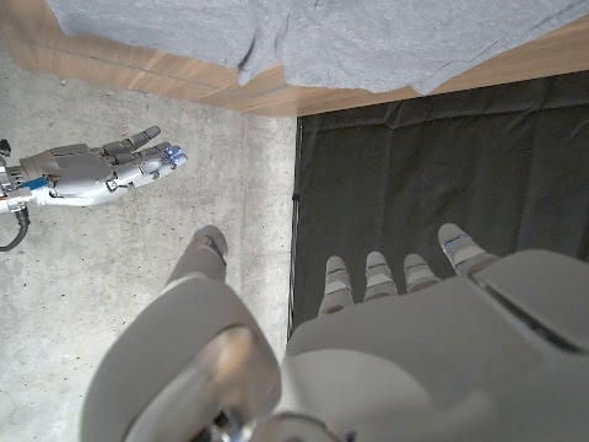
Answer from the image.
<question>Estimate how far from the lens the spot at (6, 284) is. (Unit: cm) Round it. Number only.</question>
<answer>67</answer>
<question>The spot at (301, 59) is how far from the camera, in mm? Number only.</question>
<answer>404</answer>
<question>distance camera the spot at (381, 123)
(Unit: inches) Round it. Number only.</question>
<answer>28</answer>
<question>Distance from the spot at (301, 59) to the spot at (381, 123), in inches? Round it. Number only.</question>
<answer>15</answer>
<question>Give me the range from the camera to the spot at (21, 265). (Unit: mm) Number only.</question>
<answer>678</answer>
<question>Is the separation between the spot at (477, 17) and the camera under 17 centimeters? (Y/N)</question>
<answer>N.</answer>
